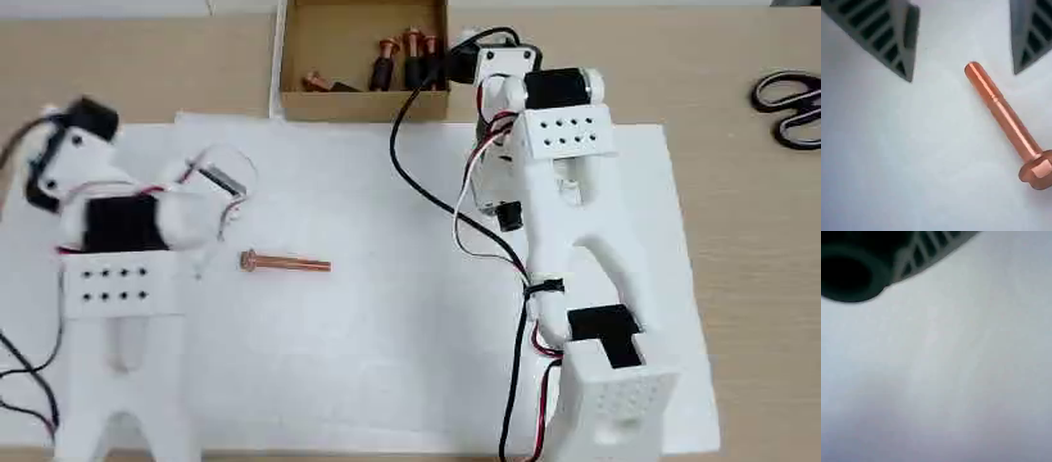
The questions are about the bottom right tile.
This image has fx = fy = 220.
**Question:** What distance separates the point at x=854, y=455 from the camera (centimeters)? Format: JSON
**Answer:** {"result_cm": 24.3}

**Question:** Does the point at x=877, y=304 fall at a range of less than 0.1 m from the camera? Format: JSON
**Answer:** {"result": false}

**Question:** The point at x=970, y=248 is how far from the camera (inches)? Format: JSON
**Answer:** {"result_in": 6.4}

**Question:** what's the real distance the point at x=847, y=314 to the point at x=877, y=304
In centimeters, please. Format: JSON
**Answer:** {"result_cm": 2.8}

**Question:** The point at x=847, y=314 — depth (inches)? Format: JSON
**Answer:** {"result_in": 7.5}

